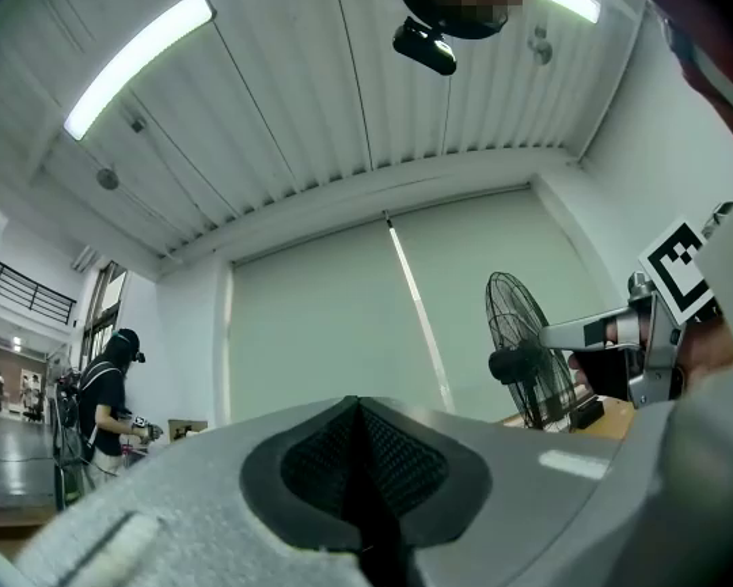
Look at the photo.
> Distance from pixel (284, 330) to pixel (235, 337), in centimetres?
That's roughly 53.5 centimetres.
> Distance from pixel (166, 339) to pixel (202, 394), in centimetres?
That's roughly 87.6 centimetres.
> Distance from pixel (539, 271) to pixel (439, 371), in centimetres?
That's roughly 130.8 centimetres.
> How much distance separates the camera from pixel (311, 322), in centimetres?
164.7 centimetres, roughly.
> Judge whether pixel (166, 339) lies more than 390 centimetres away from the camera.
No
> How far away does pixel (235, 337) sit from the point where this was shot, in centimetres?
The camera is 168.1 centimetres from pixel (235, 337).
